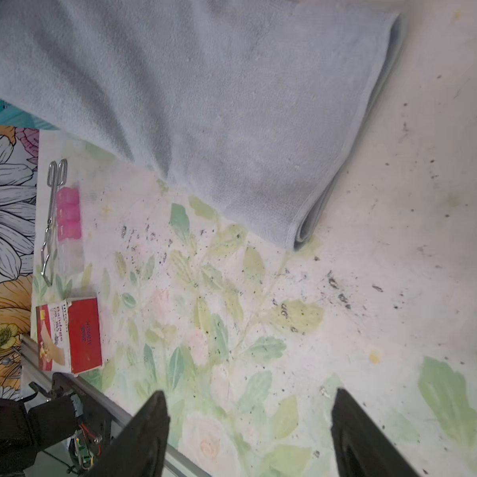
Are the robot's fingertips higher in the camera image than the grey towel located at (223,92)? No.
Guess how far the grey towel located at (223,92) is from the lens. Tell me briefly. Estimated at 24.1 cm.
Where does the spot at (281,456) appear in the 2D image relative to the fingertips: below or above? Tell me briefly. The spot at (281,456) appears below the fingertips in the 2D image.
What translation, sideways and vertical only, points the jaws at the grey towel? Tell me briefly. Shift 2.0 cm left and 10.0 cm up.
